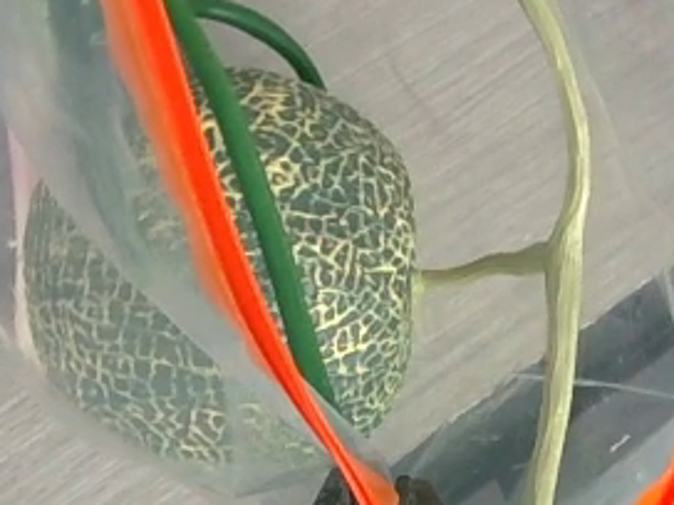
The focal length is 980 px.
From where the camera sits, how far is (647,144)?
445mm

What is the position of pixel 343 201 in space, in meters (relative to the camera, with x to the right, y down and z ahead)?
(0.002, -0.012, 0.245)

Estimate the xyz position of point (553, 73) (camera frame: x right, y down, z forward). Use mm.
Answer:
(90, -74, 409)

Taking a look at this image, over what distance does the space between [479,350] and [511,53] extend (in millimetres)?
127

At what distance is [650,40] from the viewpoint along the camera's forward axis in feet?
1.405

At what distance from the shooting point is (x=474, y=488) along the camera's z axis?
17.72 inches

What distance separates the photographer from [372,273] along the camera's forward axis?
0.247 metres

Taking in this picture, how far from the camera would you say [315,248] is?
0.781 feet

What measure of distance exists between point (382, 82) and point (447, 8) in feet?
0.125

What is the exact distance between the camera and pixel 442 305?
0.416m

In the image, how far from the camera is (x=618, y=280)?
0.457m

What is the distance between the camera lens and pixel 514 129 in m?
0.409

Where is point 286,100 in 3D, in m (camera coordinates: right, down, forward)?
(-0.012, -0.037, 0.250)

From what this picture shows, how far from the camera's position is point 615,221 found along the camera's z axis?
17.65 inches
